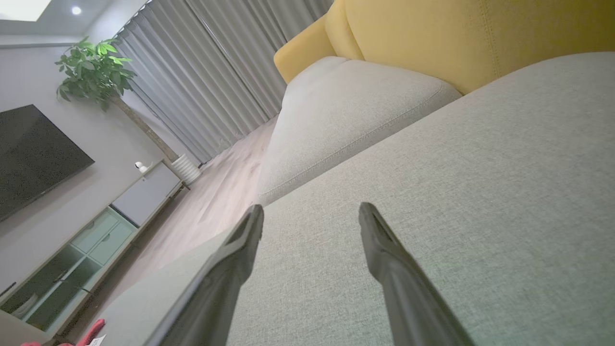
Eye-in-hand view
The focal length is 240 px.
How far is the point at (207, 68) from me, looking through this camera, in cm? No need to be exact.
Estimated at 332 cm.
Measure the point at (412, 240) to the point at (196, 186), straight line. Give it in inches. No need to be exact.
Just about 123 in.
